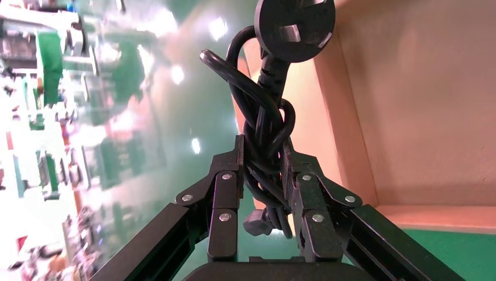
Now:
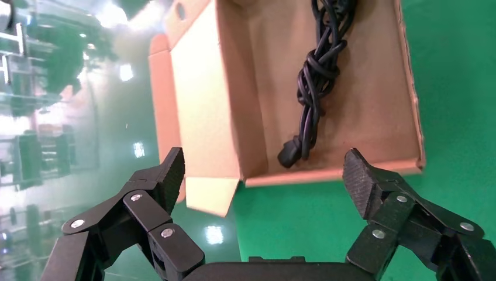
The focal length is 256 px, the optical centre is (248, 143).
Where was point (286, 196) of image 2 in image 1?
hidden
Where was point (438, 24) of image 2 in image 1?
out of view
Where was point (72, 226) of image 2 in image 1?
on the gripper
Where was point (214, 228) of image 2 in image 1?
hidden
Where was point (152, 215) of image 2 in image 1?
on the gripper
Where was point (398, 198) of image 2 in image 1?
on the gripper
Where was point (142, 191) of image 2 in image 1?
on the gripper
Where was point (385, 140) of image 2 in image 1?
out of view
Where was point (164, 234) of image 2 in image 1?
on the gripper
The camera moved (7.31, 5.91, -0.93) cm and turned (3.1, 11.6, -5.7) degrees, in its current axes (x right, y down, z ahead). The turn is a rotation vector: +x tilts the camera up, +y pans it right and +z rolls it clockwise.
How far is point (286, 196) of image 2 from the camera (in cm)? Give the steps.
In image 1: hidden, so can't triangulate
Depth by eye ≈ 32.7 cm
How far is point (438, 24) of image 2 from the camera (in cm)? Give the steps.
In image 1: out of view, so can't triangulate
Depth by eye ≈ 22.5 cm
